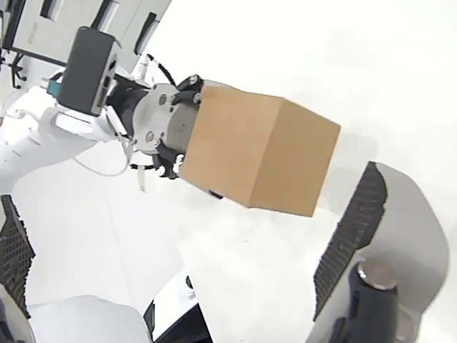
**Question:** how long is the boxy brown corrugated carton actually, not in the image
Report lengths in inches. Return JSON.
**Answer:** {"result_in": 4.5}

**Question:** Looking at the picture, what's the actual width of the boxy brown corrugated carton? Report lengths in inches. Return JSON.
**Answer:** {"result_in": 3.1}

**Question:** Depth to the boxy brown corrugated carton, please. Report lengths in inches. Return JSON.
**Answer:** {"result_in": 9.6}

